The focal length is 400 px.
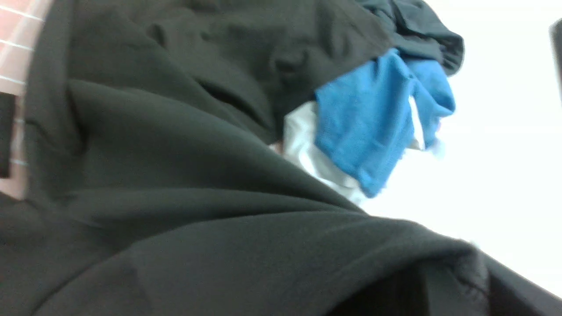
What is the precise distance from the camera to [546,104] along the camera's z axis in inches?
25.53

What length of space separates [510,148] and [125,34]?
525 millimetres

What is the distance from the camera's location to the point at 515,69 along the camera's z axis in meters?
0.658

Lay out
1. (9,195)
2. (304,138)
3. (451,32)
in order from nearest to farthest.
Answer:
1. (9,195)
2. (304,138)
3. (451,32)

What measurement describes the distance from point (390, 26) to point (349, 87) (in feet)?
0.547

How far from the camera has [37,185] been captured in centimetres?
31.6

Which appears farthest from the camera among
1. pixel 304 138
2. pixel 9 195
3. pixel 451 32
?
pixel 451 32

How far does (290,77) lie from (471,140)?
0.919ft

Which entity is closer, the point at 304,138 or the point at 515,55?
the point at 304,138

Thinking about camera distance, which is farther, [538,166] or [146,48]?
[538,166]

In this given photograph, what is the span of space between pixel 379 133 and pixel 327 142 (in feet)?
0.175

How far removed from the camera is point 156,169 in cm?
32.1

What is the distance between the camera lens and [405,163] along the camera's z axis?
0.504 metres

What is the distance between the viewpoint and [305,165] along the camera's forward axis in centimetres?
43.0

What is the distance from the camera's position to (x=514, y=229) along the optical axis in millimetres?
518

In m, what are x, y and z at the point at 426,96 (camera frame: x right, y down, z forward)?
(0.162, -0.081, 0.470)

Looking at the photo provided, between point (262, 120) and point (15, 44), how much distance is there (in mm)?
261

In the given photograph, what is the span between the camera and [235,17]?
48.1 cm

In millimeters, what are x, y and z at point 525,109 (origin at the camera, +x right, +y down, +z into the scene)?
(369, -87, 625)

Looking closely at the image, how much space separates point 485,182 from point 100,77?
0.480 m

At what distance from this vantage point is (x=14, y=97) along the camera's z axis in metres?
0.368

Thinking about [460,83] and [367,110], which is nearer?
[367,110]

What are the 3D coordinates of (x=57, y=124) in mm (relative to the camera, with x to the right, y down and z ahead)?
(-197, -35, 340)
